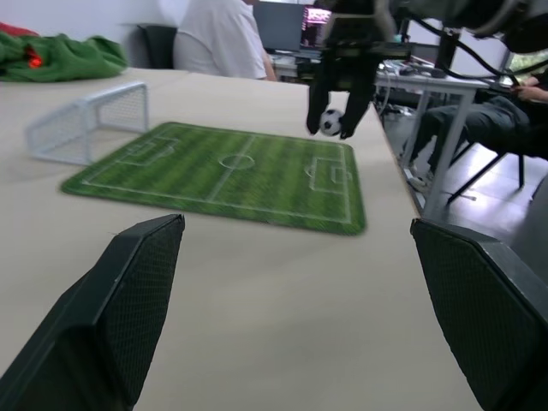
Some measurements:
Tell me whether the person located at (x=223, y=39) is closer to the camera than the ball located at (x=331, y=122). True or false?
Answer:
False.
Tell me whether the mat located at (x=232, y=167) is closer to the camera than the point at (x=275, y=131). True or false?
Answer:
True.
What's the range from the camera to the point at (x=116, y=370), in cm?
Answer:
About 6.1 centimetres.
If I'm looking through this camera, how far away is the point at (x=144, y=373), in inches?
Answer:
About 2.8 inches.
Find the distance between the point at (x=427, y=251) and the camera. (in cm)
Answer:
About 9.3 centimetres.
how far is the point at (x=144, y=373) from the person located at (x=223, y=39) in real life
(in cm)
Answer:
About 122.4 centimetres.
